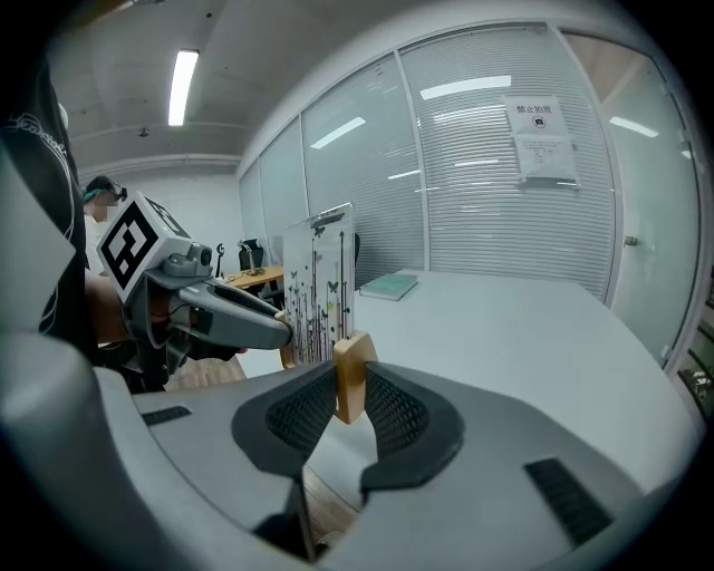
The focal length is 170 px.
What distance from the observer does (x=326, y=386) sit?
0.322ft

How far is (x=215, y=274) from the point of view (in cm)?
248.3

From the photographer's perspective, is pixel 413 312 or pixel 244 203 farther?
pixel 244 203

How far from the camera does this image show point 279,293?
115.9 cm

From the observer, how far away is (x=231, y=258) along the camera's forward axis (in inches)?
107.97

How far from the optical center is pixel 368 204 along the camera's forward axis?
3.651ft

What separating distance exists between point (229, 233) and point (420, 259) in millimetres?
3314

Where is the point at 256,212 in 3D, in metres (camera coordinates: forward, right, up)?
(2.271, -1.518, 1.083)

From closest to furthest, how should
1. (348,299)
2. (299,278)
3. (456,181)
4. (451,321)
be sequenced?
(348,299)
(299,278)
(451,321)
(456,181)

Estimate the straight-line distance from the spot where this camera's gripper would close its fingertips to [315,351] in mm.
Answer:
30

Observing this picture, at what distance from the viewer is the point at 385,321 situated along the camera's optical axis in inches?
18.53

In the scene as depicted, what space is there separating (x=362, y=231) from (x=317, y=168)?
73.7 cm

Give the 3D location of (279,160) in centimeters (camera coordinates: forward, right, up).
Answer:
(160.4, -87.0, 142.5)

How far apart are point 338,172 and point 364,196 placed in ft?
1.089

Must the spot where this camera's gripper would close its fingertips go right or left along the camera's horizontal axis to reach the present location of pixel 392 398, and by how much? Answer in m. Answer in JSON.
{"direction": "right", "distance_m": 0.027}

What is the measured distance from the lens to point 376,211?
1093 mm

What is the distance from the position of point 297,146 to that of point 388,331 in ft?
6.230

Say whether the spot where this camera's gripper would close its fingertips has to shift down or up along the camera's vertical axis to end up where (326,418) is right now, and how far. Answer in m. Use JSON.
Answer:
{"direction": "down", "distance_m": 0.039}

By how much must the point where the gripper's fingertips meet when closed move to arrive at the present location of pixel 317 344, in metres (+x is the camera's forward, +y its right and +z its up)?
(0.015, -0.021, 0.006)

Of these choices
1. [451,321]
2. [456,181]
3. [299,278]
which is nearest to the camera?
[299,278]

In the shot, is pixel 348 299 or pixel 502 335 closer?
pixel 348 299

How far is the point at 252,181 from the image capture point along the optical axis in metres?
2.139

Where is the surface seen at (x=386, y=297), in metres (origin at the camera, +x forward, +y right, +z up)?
(0.624, 0.121, -0.056)

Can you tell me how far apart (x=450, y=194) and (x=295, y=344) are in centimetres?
101.3

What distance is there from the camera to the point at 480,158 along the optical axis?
0.622 metres

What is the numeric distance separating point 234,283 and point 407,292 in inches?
51.32

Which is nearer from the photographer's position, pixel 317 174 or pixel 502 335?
pixel 502 335
